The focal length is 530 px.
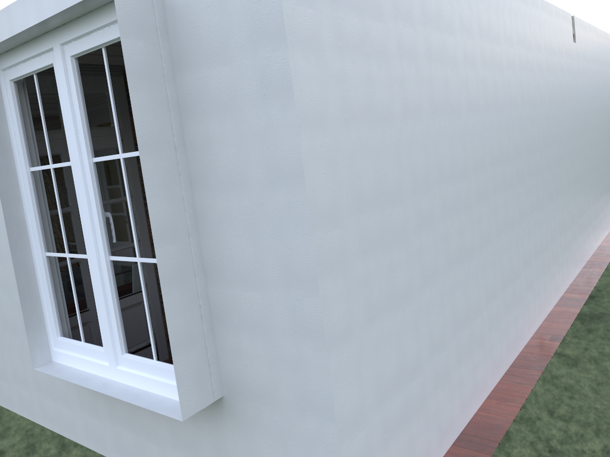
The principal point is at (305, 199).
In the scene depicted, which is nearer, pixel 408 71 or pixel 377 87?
pixel 377 87

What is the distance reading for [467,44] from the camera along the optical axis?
359 cm

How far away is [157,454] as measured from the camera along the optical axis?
3.15 metres

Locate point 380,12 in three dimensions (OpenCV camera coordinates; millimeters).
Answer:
(380, -943, 2658)

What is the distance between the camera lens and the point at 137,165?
194 inches

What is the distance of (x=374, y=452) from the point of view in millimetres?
2468

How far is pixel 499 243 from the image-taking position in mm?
3960

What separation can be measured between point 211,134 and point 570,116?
16.7 feet

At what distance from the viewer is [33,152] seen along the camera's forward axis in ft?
11.3

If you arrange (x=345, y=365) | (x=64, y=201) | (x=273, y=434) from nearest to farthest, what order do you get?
1. (x=345, y=365)
2. (x=273, y=434)
3. (x=64, y=201)

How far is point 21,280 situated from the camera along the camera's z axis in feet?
11.0

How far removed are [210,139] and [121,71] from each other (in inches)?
106

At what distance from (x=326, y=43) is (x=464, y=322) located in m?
2.05

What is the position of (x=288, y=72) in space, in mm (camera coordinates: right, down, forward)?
(-67, -503, 2089)

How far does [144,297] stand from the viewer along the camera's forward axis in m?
2.79

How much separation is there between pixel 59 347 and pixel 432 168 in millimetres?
2629

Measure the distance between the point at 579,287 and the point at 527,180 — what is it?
179cm

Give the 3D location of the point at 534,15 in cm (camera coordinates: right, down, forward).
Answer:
(216, -173, 497)

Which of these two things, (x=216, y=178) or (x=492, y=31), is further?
(x=492, y=31)

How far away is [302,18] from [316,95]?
0.32m

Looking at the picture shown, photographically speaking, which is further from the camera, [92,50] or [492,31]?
[492,31]

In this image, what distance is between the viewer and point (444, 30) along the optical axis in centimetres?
329

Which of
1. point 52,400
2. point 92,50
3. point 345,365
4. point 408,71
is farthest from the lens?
point 52,400
